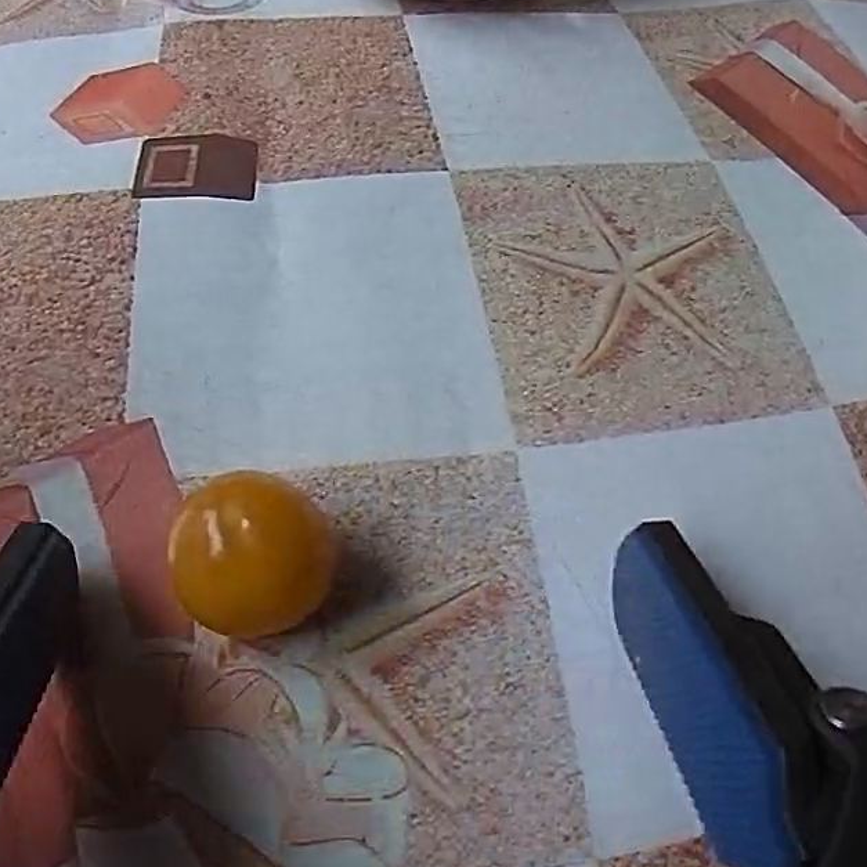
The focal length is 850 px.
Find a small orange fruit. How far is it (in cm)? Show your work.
Position in the image: (252, 549)
Opposite edges: (169, 538), (332, 571)
Apparent span = sqrt((332 - 169)^2 + (571 - 538)^2) = 166 px
True span: about 2.2 cm
Depth = focal length * true span / apparent span = 850 * 2.2 / 166 = 11.3 cm
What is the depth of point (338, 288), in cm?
15.5
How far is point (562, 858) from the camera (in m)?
0.094
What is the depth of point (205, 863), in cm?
9.4
